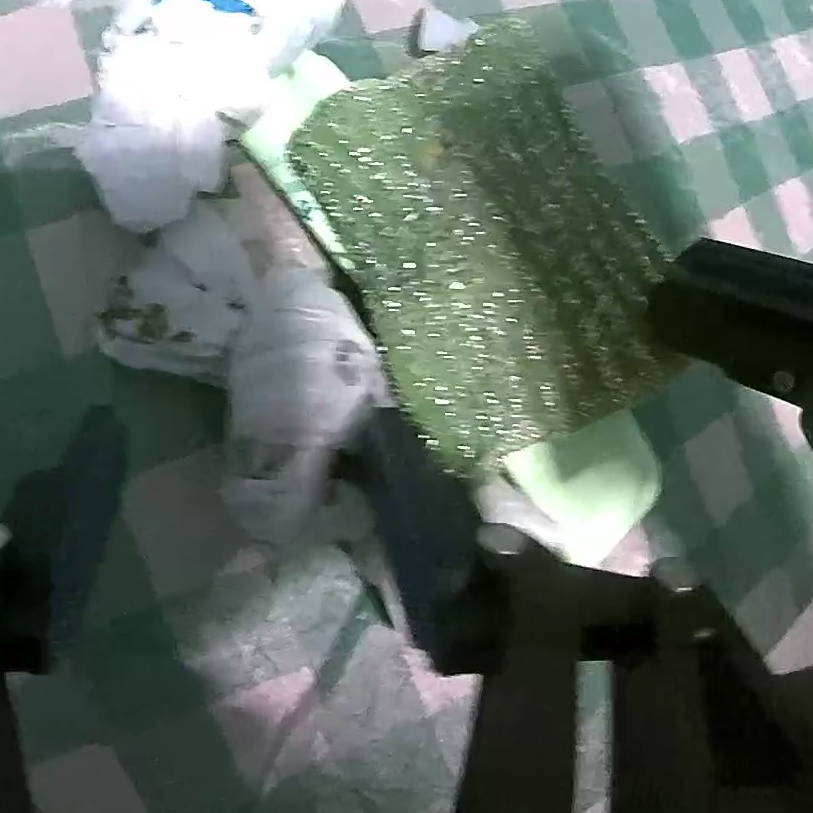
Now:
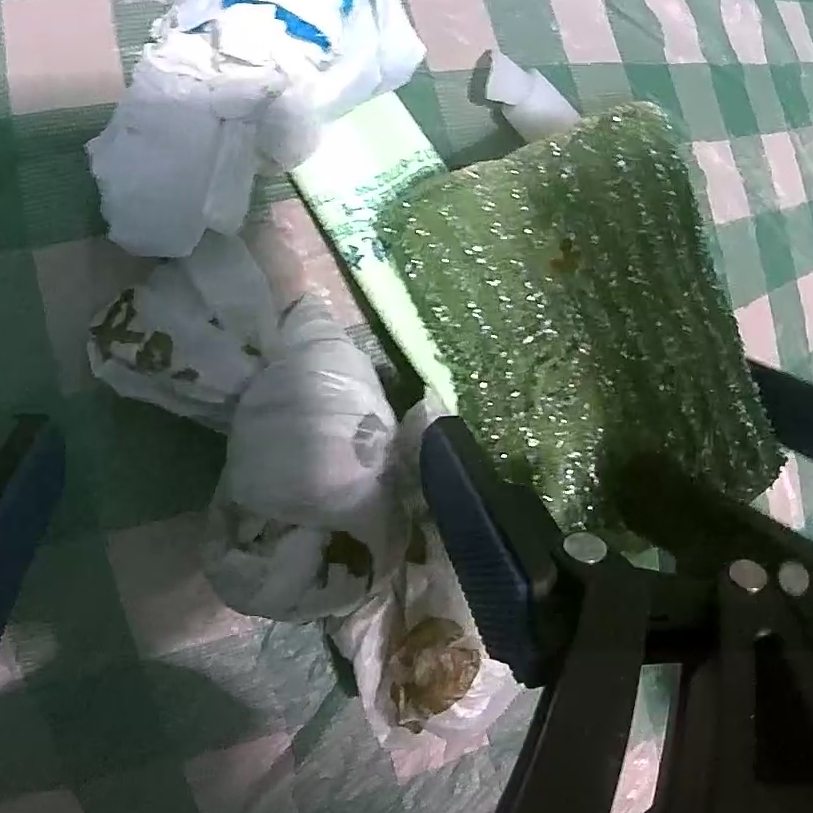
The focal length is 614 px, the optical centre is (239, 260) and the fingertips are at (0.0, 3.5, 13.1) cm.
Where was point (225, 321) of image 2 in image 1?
[210, 285]
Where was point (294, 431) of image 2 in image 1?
[283, 366]
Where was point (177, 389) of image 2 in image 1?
[176, 351]
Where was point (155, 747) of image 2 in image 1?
[182, 696]
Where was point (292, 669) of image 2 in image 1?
[305, 600]
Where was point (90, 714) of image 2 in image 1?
[119, 669]
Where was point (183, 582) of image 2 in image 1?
[195, 523]
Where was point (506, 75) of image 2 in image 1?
[438, 27]
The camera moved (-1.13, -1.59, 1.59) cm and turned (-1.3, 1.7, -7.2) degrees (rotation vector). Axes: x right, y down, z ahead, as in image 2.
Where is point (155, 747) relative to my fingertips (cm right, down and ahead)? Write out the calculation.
Match in image 1: (182, 696)
Lens distortion: too large to triangulate
Depth by eye ≈ 12.0 cm
Right of the camera ≈ -2.2 cm
Down from the camera ≈ 12.5 cm
Offset = (right, down, depth) − fingertips = (-2.2, 12.5, 12.0) − (0.0, 3.5, 13.1) = (-2.2, 9.0, -1.1) cm
Between the fingers? no
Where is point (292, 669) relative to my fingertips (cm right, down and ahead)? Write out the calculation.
Match in image 1: (305, 600)
Lens distortion: too large to triangulate
Depth by eye ≈ 13.4 cm
Right of the camera ≈ 1.4 cm
Down from the camera ≈ 10.7 cm
Offset = (right, down, depth) − fingertips = (1.4, 10.7, 13.4) − (0.0, 3.5, 13.1) = (1.4, 7.2, 0.3) cm
Between the fingers? no
